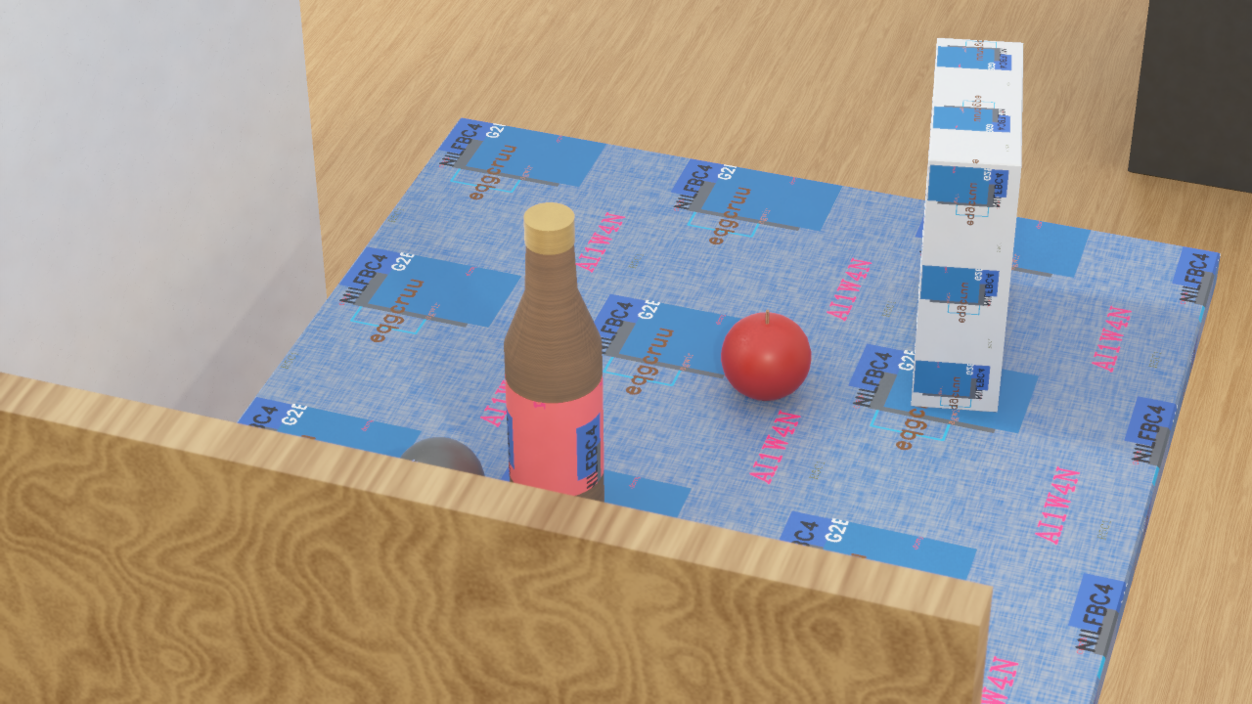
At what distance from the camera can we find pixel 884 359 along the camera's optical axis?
5.991 feet

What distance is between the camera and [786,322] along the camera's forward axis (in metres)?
1.771

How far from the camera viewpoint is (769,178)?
2009 mm

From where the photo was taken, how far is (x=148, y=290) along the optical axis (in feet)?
6.309

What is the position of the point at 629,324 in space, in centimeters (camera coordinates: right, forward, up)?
(0.2, 186.1, 2.0)

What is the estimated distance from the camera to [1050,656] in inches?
62.55

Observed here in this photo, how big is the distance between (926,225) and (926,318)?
0.073m

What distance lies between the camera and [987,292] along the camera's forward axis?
1720 mm

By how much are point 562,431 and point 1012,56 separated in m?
0.413

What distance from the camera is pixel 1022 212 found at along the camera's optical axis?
361.7cm

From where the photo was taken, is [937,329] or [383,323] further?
[383,323]

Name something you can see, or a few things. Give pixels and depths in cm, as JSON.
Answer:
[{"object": "box", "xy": [968, 224], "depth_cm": 169.0}]

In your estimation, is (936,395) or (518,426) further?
(936,395)

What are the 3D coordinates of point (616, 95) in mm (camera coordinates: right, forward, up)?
(-14, 3869, 375)

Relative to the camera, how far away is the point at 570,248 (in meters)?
1.562

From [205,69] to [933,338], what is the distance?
0.583 meters

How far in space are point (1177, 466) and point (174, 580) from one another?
2.361 meters

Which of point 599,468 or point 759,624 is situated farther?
point 599,468
